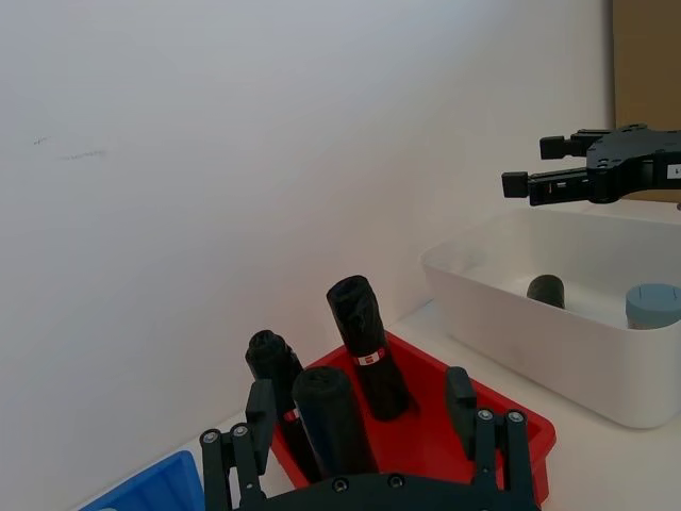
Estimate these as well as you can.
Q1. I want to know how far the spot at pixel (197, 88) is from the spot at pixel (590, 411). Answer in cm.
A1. 50.7

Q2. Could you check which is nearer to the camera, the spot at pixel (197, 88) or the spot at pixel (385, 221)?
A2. spot at pixel (197, 88)

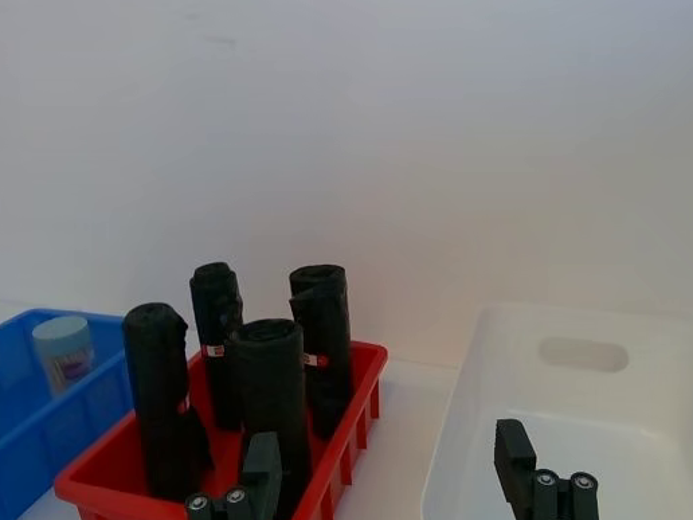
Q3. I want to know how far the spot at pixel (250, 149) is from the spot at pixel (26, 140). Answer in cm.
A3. 31.4

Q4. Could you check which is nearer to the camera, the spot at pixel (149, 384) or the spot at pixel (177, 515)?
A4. spot at pixel (177, 515)

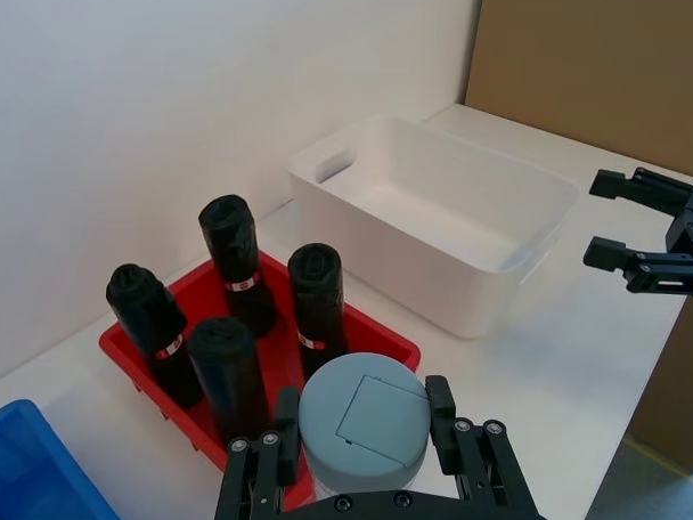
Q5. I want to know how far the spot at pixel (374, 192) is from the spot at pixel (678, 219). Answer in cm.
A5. 43.4

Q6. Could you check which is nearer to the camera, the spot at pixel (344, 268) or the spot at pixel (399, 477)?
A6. spot at pixel (399, 477)

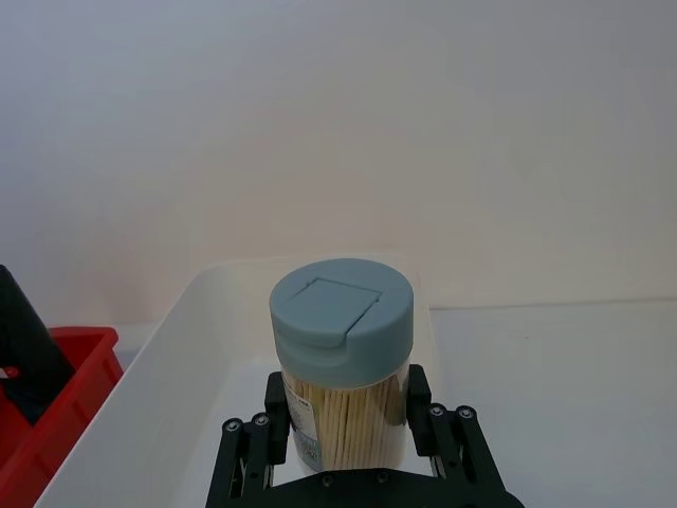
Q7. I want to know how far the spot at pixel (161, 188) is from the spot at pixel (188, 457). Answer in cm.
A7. 24.8

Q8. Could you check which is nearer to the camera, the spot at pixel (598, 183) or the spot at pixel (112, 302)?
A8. spot at pixel (598, 183)

